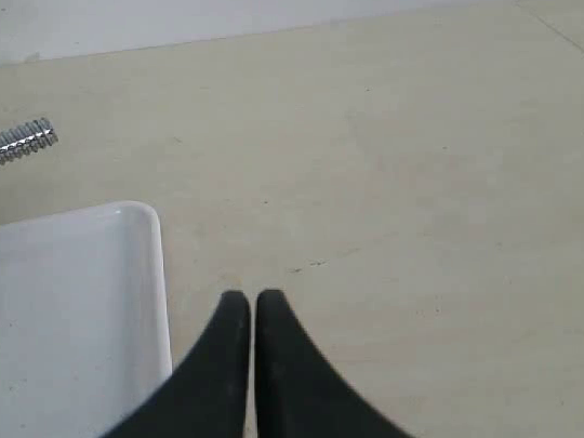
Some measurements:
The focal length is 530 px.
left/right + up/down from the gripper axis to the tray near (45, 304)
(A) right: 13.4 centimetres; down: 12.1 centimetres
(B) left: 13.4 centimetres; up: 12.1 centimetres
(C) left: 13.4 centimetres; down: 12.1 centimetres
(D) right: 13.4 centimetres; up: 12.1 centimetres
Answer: C
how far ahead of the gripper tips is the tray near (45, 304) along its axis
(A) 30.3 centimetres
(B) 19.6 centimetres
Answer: B
